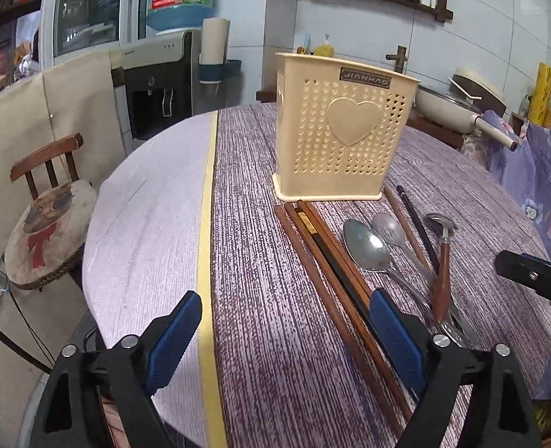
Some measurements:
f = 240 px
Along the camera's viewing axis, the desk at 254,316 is 16.1cm out.
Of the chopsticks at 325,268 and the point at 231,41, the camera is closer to the chopsticks at 325,268.
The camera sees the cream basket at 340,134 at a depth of 21.6cm.
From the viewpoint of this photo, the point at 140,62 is 60.6cm away.
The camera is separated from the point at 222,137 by 40.6cm.
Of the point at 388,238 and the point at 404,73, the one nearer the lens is the point at 388,238.
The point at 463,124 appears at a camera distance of 60.1cm.
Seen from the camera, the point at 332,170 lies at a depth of 24.7cm.
